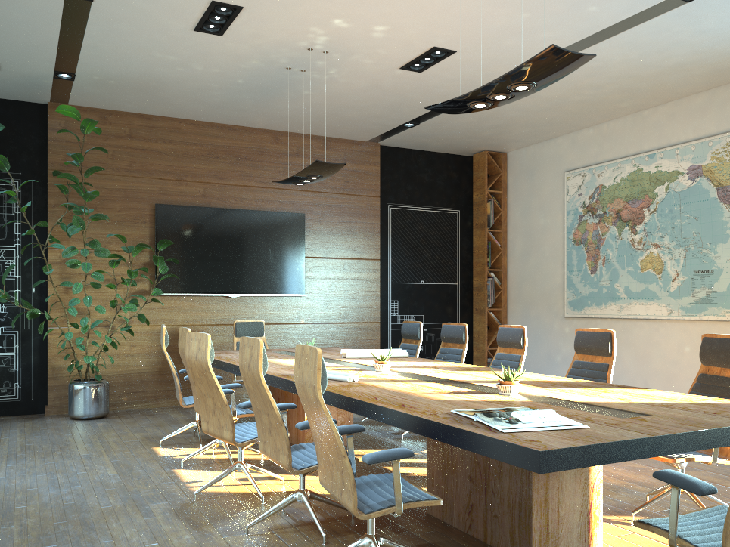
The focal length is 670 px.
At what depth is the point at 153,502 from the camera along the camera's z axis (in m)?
4.37

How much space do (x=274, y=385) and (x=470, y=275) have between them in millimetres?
6589

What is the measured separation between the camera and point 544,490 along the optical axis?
3327 mm

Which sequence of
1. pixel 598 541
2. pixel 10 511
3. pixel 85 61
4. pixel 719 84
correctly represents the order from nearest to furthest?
pixel 598 541
pixel 10 511
pixel 85 61
pixel 719 84

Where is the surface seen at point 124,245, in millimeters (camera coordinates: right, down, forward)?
(-2992, -341, 8349)

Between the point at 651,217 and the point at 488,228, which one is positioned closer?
the point at 651,217

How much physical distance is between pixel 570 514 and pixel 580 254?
20.7ft

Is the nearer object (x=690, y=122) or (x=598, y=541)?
(x=598, y=541)

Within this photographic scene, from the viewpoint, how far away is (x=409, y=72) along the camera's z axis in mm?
7053

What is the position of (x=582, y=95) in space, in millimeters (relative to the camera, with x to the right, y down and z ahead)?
(2503, -2043, 7811)

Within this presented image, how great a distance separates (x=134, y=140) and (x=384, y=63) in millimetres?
3540

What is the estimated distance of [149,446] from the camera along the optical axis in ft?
19.9

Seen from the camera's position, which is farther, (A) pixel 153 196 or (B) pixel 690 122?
(A) pixel 153 196

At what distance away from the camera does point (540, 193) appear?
1000cm

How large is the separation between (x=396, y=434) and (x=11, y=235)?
506 centimetres

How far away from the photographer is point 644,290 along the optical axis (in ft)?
27.1

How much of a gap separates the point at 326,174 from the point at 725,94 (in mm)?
4540

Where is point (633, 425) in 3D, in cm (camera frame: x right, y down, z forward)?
(113, 64, 281)

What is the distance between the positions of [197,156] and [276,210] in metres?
1.27

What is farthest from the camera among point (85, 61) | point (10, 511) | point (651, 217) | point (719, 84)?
point (651, 217)

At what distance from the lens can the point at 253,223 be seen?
9.05 meters

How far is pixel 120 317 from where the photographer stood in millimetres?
8290

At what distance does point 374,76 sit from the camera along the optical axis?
23.5ft
